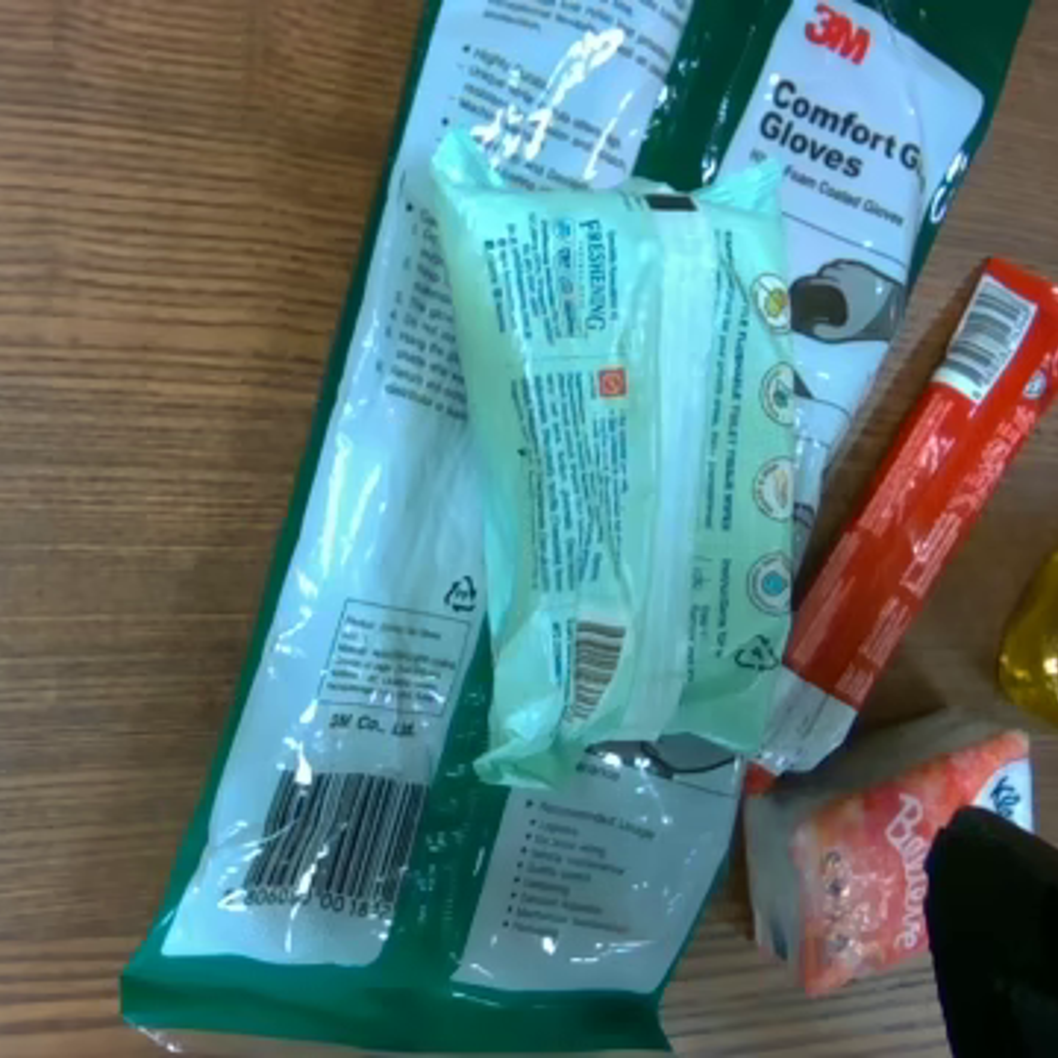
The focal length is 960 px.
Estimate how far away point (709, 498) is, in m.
0.190
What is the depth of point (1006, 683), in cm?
27.4
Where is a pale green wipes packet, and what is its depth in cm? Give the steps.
Pixel: (621, 292)
Edges: (607, 192), (648, 737)
Apparent size = sqrt((648 - 607)**2 + (737 - 192)**2) = 547 px
Physical size ~ 11.0 cm
Depth = focal length * physical size / apparent size = 960 * 11.0 / 547 = 19.3 cm
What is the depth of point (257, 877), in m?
0.201
